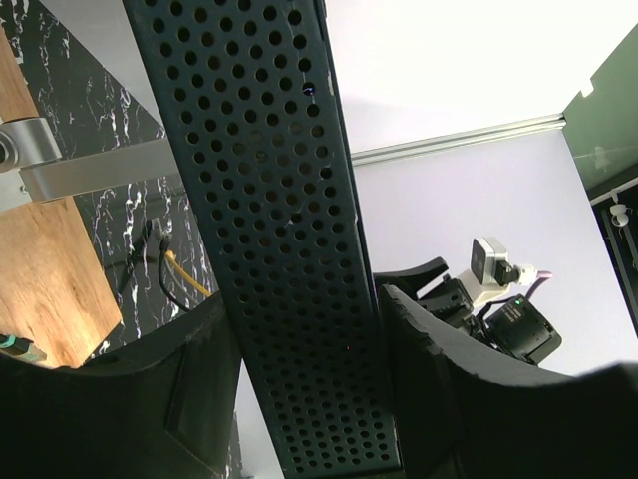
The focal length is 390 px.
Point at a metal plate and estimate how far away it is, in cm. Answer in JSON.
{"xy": [240, 70], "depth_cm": 8.9}
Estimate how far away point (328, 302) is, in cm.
10.9
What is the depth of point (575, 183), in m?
1.038
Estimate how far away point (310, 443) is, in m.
0.130
